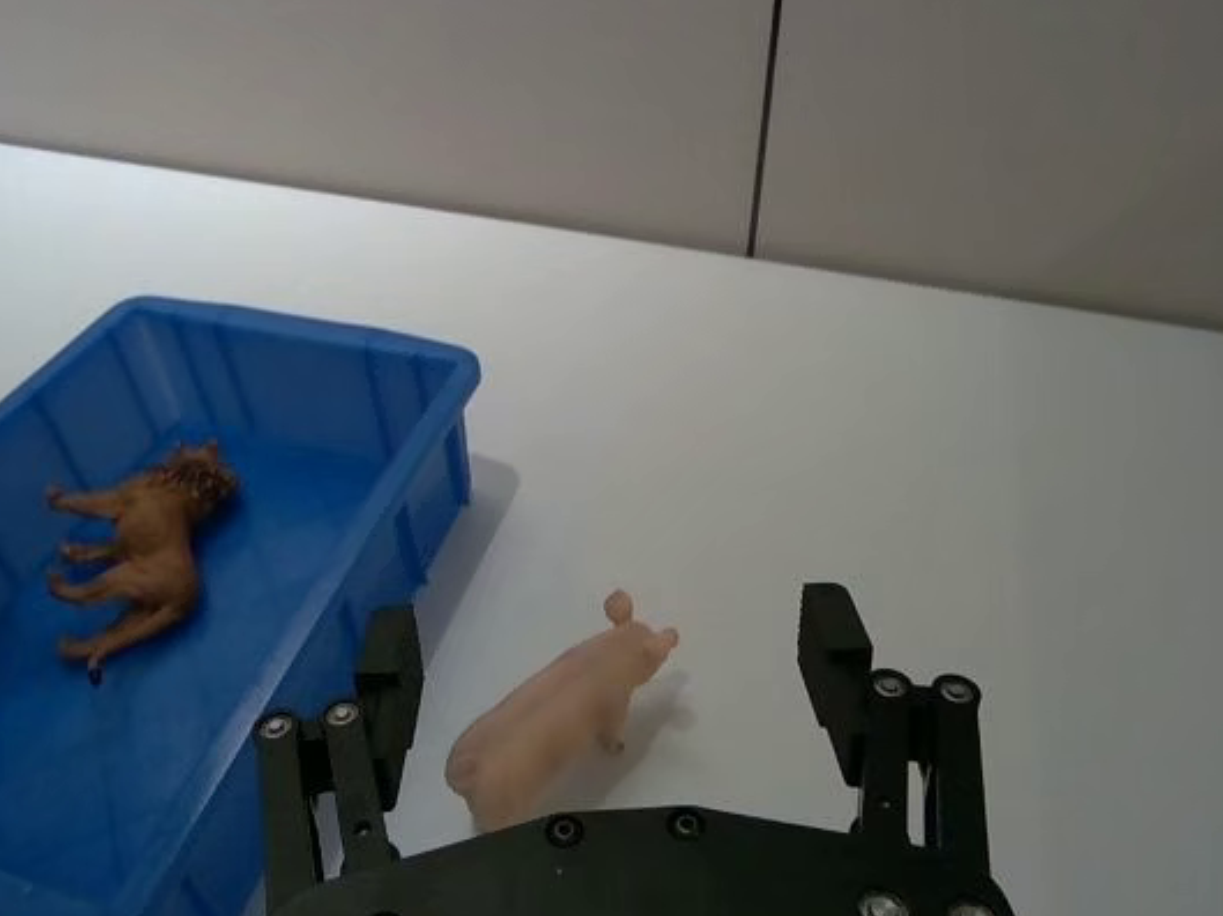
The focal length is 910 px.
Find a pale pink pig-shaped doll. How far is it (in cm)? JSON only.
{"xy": [569, 706], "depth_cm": 28.5}
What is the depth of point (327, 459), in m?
0.435
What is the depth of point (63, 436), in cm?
38.5
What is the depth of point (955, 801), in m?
0.135
